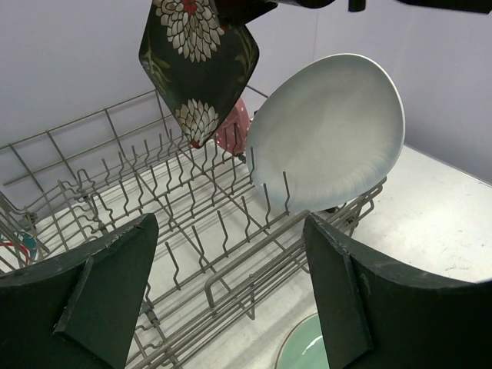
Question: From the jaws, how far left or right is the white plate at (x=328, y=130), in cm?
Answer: 13.0 cm to the right

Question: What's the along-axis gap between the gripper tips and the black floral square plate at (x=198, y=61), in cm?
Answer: 30.0 cm

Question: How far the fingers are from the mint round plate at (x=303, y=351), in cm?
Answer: 33.3 cm

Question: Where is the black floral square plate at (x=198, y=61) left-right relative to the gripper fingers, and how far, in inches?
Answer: 2.0 in to the left

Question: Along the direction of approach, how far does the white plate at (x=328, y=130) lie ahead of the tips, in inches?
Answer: 10.1 in

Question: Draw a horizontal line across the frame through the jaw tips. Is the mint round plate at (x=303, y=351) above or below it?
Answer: below

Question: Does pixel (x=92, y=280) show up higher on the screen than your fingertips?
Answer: no

